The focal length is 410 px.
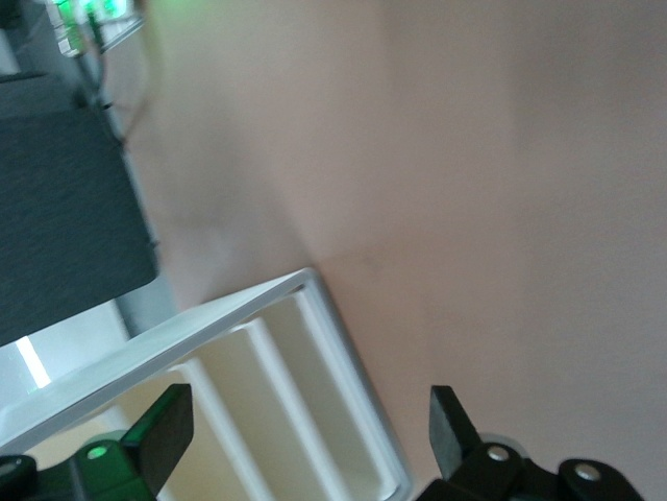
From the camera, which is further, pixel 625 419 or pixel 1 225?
pixel 1 225

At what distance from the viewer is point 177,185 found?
1.902ft

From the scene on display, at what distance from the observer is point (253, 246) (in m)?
0.50

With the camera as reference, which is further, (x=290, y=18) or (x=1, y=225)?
(x=1, y=225)

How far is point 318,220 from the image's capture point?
1.316 feet

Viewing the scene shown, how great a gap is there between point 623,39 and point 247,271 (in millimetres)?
445

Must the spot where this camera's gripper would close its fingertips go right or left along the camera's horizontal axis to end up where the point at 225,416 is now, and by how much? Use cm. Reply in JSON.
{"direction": "left", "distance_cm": 8.6}

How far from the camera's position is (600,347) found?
0.26 meters

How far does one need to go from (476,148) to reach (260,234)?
0.29 m

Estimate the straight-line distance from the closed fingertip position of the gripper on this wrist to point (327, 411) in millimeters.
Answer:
279

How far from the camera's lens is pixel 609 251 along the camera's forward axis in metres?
0.23

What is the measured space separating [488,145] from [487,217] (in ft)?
0.16

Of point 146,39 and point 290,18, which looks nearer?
point 290,18

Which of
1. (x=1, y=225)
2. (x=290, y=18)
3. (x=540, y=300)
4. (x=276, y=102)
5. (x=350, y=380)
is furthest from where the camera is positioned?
(x=1, y=225)

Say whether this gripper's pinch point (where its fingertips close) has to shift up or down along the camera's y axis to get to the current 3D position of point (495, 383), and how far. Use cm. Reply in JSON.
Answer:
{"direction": "down", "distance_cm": 4.2}

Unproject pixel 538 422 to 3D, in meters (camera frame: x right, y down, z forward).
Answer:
(0.157, 0.130, 0.311)

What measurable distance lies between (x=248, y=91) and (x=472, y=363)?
32.9cm

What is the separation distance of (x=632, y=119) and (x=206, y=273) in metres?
0.56

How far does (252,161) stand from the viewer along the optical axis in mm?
438

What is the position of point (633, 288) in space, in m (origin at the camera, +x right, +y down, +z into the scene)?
(0.172, 0.019, 0.232)

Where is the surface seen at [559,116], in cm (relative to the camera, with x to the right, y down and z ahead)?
(12.5, -7.8, 22.6)

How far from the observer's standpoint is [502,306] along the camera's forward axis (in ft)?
0.97

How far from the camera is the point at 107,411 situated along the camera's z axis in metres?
0.30

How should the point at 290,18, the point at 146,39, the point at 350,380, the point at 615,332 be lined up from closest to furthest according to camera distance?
the point at 615,332, the point at 290,18, the point at 350,380, the point at 146,39

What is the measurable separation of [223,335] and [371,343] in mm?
148

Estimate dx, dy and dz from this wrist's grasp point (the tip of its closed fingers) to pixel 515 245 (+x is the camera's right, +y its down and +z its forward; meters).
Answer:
(0.131, -0.068, 0.107)

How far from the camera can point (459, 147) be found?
27.3 cm
